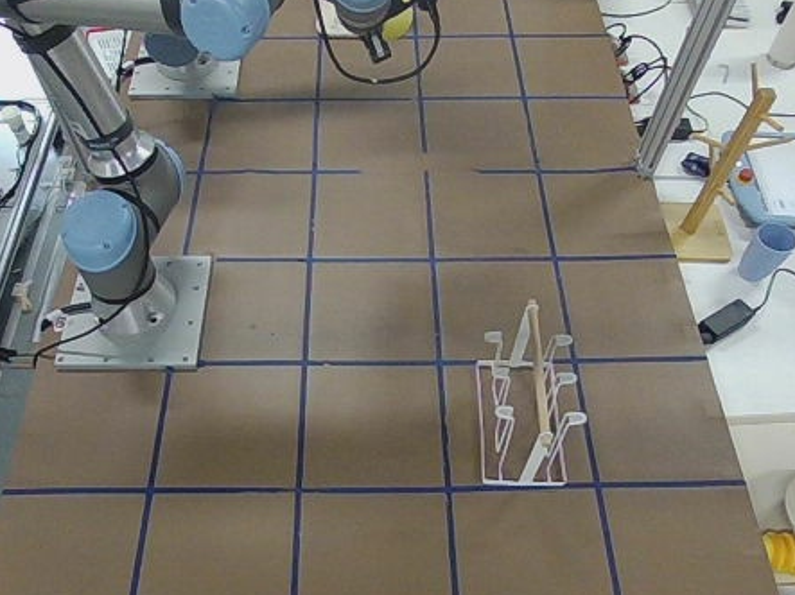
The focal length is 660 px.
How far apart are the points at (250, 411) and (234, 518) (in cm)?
19.3
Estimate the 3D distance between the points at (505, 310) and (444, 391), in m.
0.211
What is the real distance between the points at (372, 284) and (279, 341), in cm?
21.5
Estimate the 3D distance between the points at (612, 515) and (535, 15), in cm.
134.4
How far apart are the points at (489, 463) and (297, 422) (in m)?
0.327
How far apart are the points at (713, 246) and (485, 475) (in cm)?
76.9
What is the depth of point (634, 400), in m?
1.140
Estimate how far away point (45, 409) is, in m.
1.140
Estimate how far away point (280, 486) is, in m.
1.067
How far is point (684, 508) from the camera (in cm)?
104.0
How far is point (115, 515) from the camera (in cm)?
104.2
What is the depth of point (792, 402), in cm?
122.3
